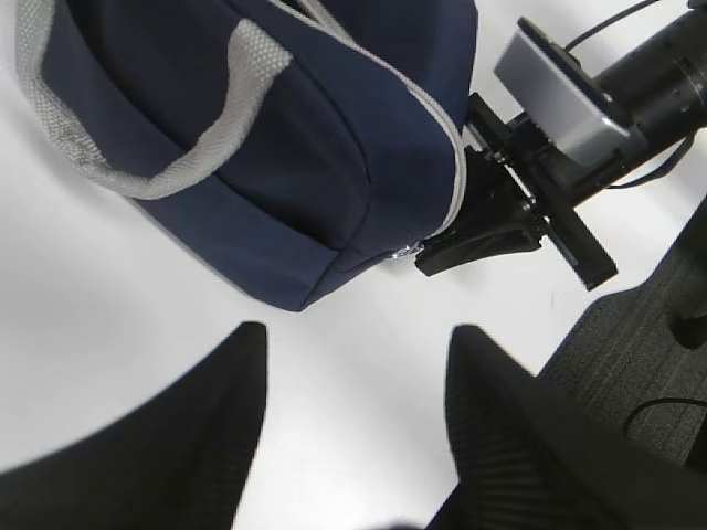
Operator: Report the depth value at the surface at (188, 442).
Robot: 7.0 centimetres or so.
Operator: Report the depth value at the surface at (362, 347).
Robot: 36.0 centimetres or so.
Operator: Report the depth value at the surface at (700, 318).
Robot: 113.9 centimetres or so.
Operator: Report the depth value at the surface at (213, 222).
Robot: 28.9 centimetres or so.
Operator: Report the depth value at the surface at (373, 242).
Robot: 23.7 centimetres or so.
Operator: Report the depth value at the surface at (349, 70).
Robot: 18.3 centimetres or so.
